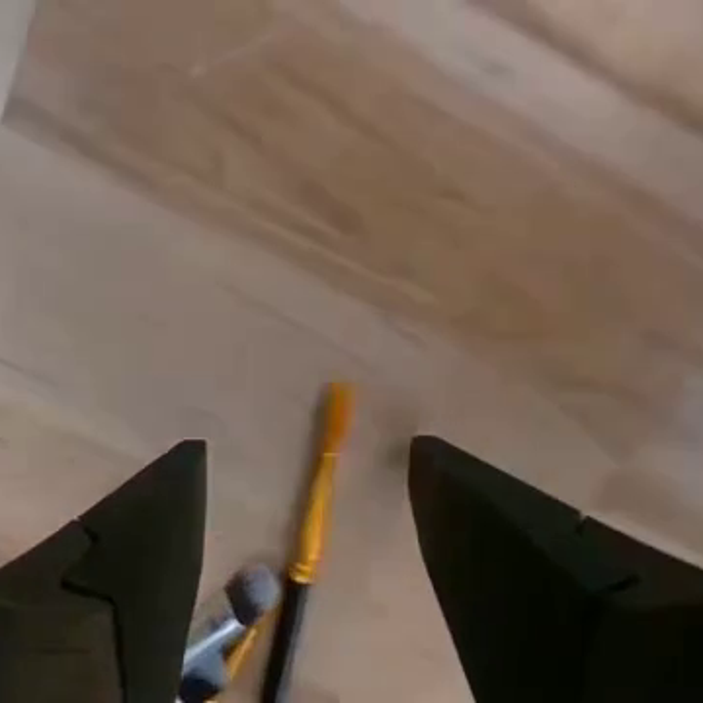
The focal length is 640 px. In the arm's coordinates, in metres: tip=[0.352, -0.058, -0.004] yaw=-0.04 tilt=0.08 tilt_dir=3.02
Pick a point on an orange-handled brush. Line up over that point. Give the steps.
Orange-handled brush: at (313, 498)
Spot straight below the gripper: (322, 444)
Offset right in the picture: about -0.002 m
Offset up in the picture: about -0.012 m
Picture right, in the arm's axes = (cos(yaw), sin(yaw)) = (cos(-0.04), sin(-0.04)) = (0.999, -0.040)
Picture up, in the arm's axes = (-sin(yaw), cos(yaw)) = (0.040, 0.999)
Move = offset right * picture right + offset up * picture up = -0.002 * (0.999, -0.040) + (-0.012) * (0.040, 0.999) = (-0.002, -0.012) m
Goal = tip + move = (0.352, -0.058) + (-0.002, -0.012) = (0.350, -0.070) m
Distance to move = sqrt((-0.002)^2 + (-0.012)^2) = 0.012 m
Lined up before the move (within 0.02 m)? 0.012 < 0.02, so yes
